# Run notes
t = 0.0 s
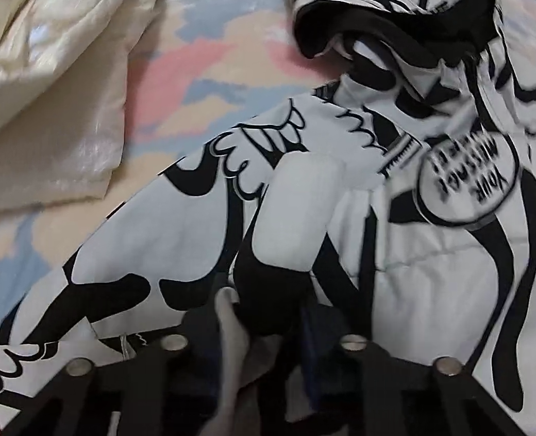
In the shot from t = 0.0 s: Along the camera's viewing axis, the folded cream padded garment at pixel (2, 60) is 9 centimetres out.
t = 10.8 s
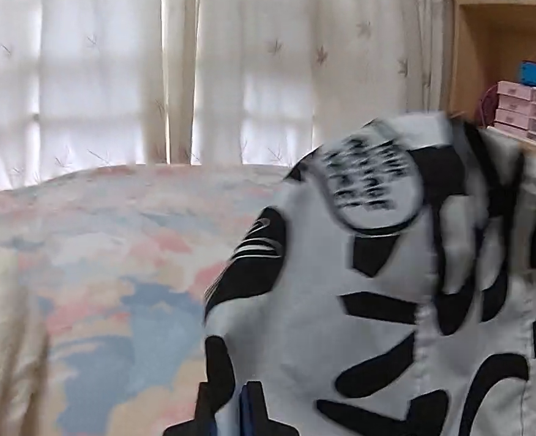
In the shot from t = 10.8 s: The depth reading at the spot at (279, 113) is 126 centimetres.
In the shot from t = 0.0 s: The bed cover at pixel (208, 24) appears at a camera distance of 25 centimetres.
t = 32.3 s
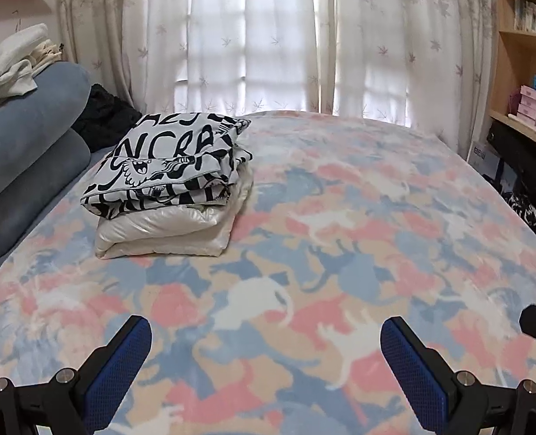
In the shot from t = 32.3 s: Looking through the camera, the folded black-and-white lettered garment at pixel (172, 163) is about 49 centimetres away.
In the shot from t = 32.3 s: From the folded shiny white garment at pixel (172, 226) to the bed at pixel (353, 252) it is 34 centimetres.
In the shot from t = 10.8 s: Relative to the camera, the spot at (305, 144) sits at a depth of 135 centimetres.
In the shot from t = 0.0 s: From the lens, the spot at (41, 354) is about 10 centimetres away.
